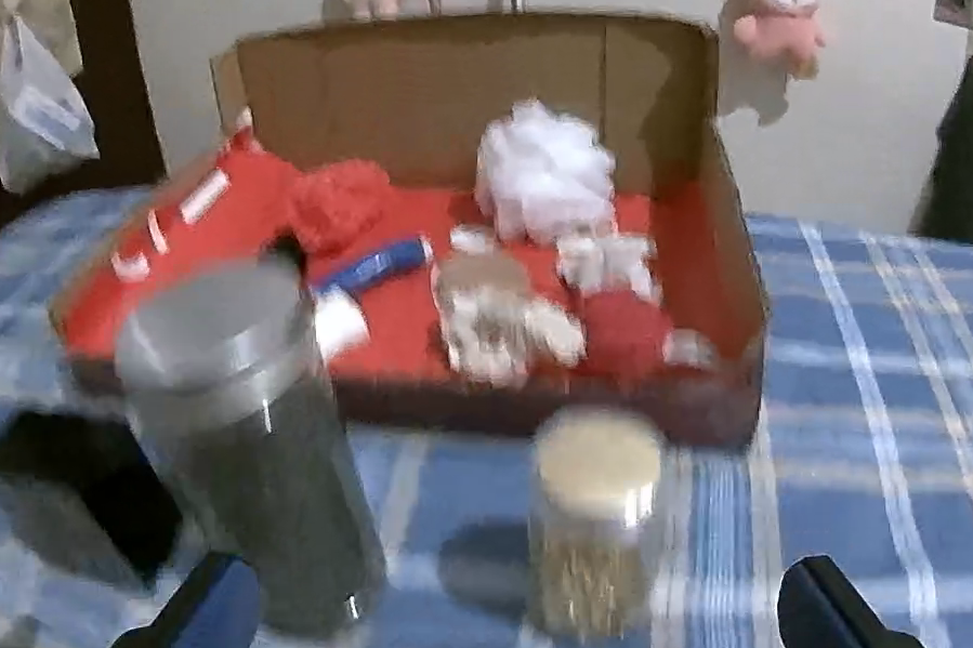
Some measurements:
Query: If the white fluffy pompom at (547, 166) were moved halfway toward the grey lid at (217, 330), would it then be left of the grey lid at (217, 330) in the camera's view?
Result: no
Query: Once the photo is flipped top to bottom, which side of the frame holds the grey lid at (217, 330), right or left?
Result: left
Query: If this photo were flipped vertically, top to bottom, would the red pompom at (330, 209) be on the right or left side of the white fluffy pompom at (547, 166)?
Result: left
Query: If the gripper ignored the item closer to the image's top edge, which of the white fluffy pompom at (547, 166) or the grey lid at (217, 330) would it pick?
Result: the grey lid
